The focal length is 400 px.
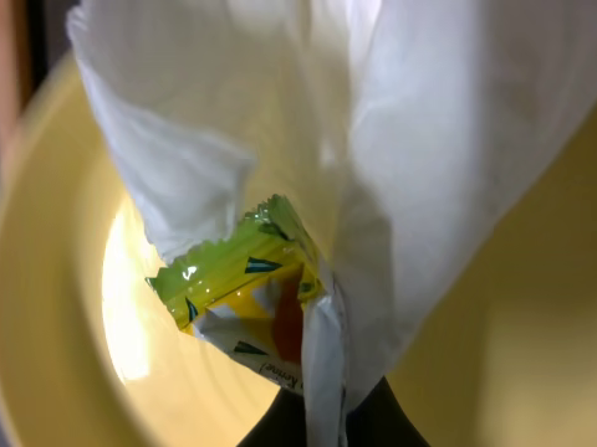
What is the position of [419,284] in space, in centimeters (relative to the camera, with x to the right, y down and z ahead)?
(3.3, 1.7, 10.6)

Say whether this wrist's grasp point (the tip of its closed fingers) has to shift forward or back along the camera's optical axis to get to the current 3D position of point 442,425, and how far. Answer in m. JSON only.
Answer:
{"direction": "forward", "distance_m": 0.022}

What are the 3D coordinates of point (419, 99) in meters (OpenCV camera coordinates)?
(0.029, -0.030, 0.095)

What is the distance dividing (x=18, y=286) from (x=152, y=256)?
2.8 cm

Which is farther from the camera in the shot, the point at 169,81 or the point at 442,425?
the point at 442,425

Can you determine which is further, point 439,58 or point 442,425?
point 442,425

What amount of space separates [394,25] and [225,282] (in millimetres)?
67

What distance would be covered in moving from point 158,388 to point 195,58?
0.088m

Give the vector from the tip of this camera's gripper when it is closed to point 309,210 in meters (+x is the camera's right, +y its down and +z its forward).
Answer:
(-0.005, -0.038, 0.006)

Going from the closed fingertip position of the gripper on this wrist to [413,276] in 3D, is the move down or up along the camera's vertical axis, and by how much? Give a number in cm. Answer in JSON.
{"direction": "up", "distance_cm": 2.0}

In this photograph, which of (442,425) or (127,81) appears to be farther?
(442,425)

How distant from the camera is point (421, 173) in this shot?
99mm

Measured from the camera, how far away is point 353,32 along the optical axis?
9.0 cm

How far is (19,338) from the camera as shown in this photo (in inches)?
3.83

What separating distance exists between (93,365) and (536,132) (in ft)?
0.422

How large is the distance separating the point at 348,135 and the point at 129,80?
52 mm

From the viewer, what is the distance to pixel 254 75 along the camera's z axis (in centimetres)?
9.5

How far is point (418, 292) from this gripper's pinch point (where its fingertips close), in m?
0.032

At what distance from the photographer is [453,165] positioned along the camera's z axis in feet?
0.324

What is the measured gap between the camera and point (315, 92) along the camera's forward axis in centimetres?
9.4

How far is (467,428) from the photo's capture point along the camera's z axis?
11.7 cm

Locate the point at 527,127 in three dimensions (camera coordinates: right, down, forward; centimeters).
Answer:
(5.7, -2.4, 9.4)

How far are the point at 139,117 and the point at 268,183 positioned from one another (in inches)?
1.30

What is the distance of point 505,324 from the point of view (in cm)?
10.9

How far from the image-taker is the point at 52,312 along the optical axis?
102 millimetres
